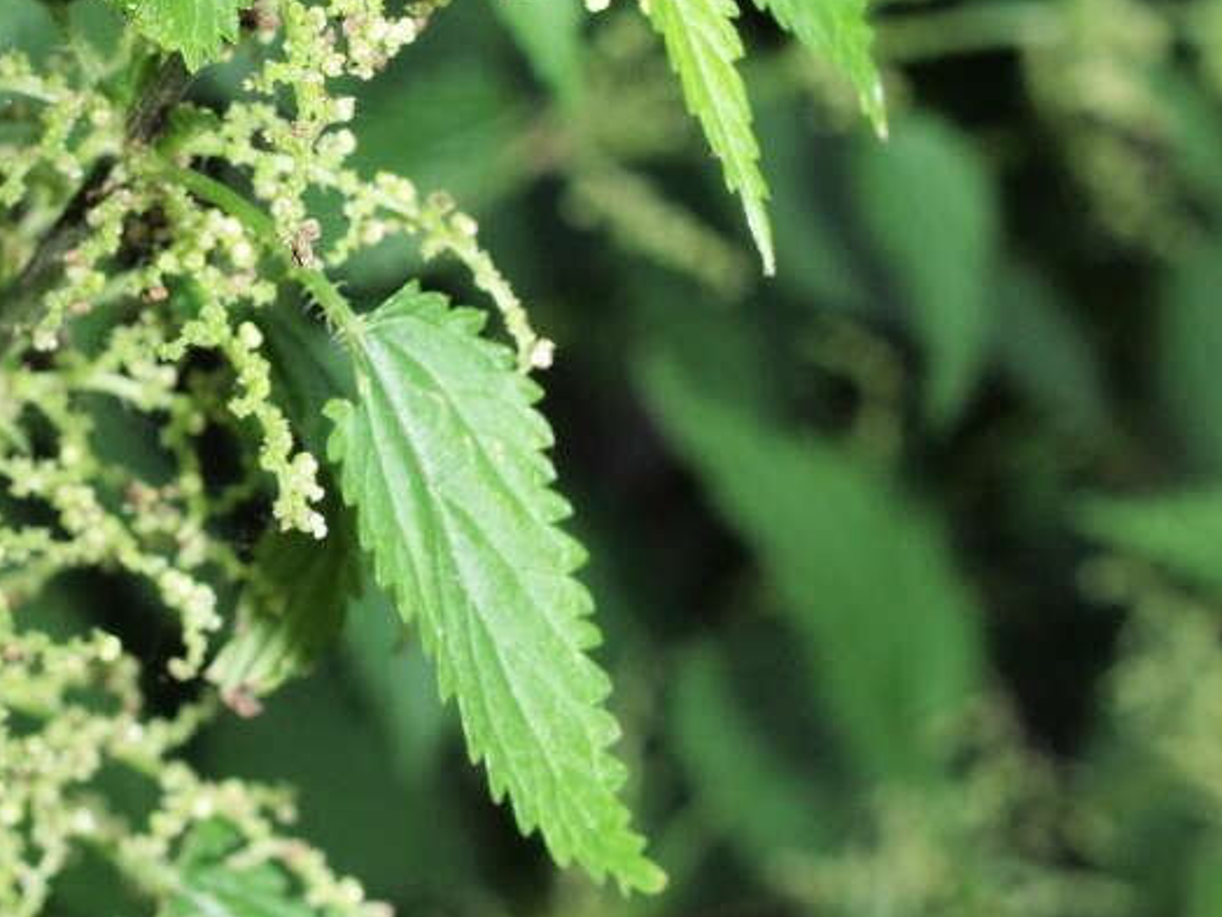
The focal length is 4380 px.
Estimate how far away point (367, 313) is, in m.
0.295
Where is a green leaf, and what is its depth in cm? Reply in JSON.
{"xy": [483, 568], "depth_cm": 28.5}
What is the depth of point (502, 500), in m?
0.286
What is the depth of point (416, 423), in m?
0.289
